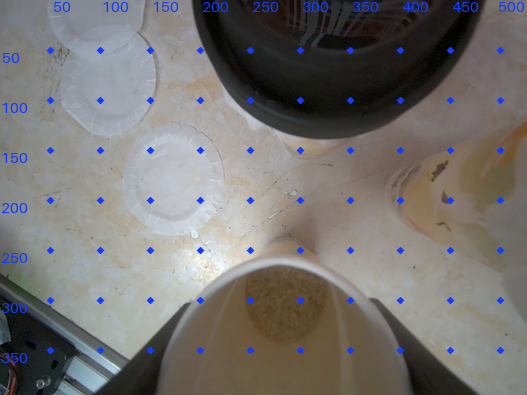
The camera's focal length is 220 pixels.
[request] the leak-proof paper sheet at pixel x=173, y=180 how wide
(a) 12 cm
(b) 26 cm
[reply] (a) 12 cm
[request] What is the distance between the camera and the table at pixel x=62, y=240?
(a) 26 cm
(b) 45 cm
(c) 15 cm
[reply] (a) 26 cm
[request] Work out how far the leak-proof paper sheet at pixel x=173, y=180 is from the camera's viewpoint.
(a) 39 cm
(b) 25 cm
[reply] (b) 25 cm
